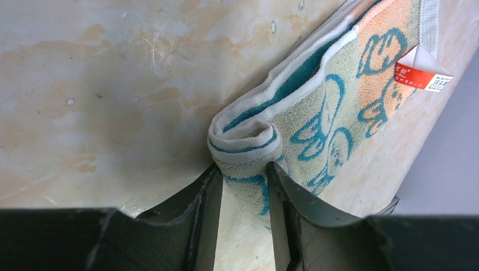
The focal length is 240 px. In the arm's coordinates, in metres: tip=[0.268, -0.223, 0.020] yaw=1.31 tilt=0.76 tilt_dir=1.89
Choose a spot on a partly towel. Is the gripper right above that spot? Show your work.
Partly towel: at (298, 123)
Spot straight below the gripper: (243, 167)
Error right in the image ≈ 0.035 m
Error up in the image ≈ 0.023 m
Image right, in the arm's axes = (cos(yaw), sin(yaw)) = (cos(1.31), sin(1.31)) = (0.258, 0.966)
Image up, in the arm's axes = (-sin(yaw), cos(yaw)) = (-0.966, 0.258)
Move = error right × image right + error up × image up = 0.035 × (0.258, 0.966) + 0.023 × (-0.966, 0.258) = (-0.013, 0.040) m
New position = tip + move = (0.268, -0.223) + (-0.013, 0.040) = (0.255, -0.183) m
Distance to move = √((-0.013)² + 0.040²) = 0.042 m
Lined up (within 0.02 m)? 0.042 ≥ 0.02, so no
